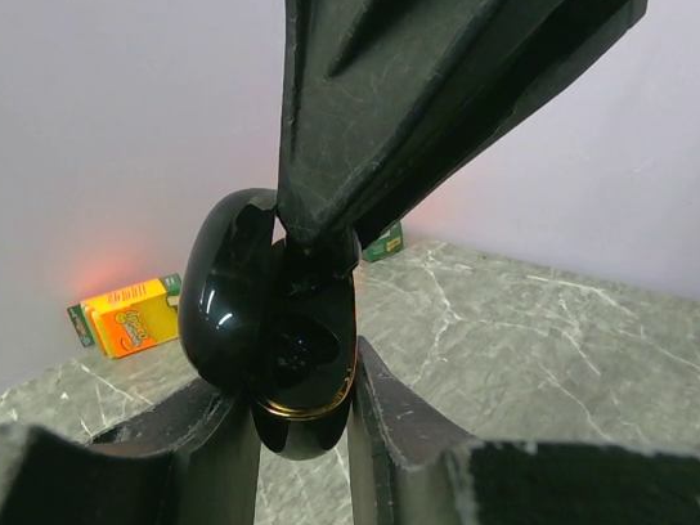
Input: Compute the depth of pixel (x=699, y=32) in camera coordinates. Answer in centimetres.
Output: 54.3 cm.
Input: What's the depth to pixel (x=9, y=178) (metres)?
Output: 0.608 m.
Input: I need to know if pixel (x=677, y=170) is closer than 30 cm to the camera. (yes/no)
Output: No.
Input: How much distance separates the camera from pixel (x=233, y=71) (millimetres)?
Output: 766 mm.
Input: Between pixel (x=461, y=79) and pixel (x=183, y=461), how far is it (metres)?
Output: 0.073 m.
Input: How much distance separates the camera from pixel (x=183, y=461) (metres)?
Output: 0.062 m.
